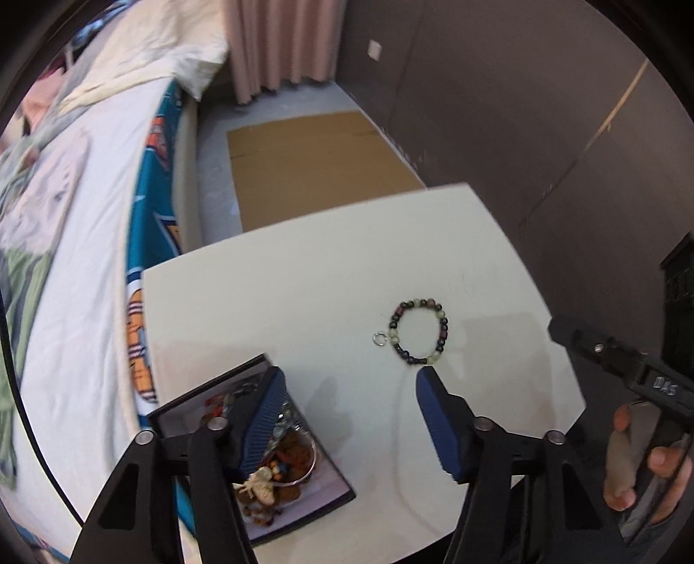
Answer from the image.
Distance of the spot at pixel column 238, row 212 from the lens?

Roughly 0.804 m from the viewpoint.

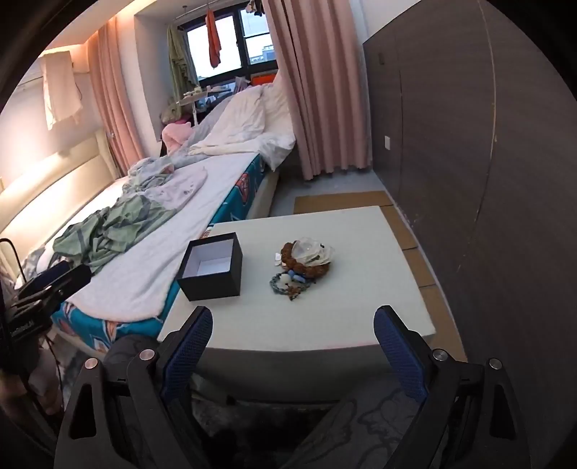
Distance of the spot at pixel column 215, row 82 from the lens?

Roughly 2.147 m from the viewpoint.

